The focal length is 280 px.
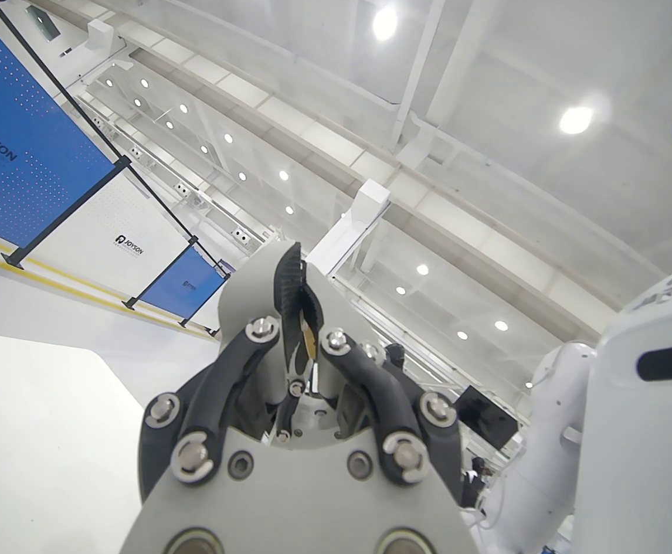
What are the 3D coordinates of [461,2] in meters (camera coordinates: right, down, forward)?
(1.372, -2.943, 2.839)

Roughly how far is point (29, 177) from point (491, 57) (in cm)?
448.3

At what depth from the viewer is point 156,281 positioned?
2894mm

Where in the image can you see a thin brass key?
(309, 337)

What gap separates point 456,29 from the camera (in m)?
3.063

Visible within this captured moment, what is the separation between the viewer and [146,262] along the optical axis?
2648 mm

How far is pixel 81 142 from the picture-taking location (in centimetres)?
156.0

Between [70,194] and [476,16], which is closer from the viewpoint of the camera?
[70,194]

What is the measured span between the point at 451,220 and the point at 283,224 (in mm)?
4070

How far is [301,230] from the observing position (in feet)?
23.494

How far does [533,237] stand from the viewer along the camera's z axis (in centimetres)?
464.3

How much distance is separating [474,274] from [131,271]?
16.984 feet

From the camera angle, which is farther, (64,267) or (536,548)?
(64,267)

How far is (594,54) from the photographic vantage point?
8.631 feet

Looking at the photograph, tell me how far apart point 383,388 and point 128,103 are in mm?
9798

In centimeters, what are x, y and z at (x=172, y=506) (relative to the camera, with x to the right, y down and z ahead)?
(-3.5, 5.0, 5.6)

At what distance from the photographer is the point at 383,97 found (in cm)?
437.4

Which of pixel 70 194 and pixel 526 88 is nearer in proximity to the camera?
pixel 70 194
